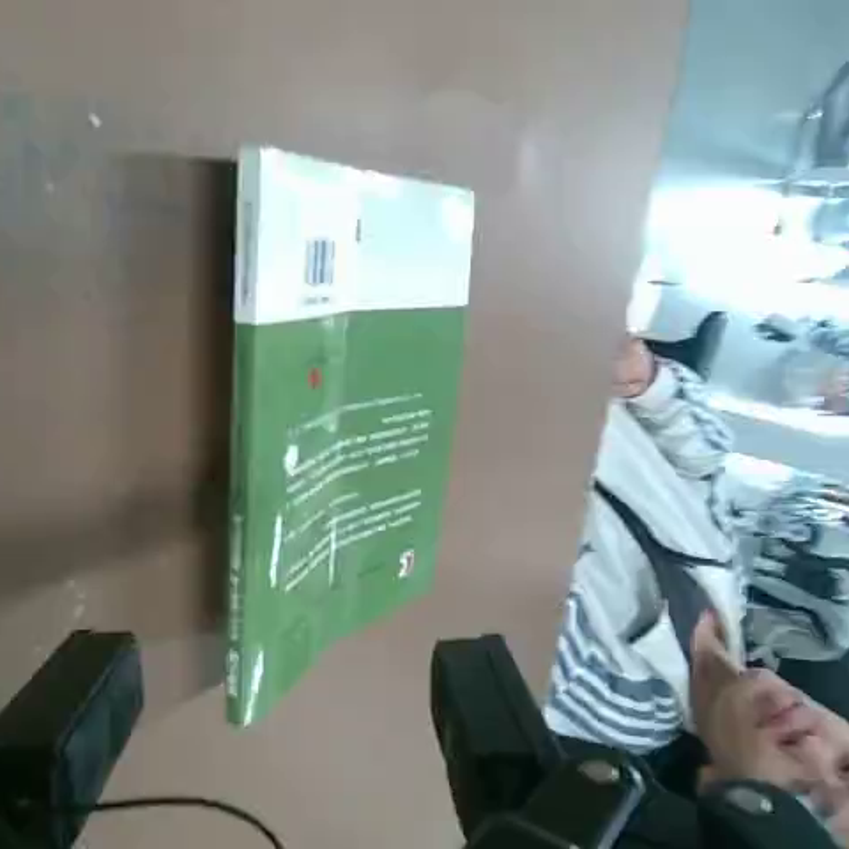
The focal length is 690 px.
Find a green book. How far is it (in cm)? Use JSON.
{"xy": [351, 255], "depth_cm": 30.1}
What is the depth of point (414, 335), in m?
0.35
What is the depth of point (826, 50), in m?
3.60
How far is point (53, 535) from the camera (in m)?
0.25
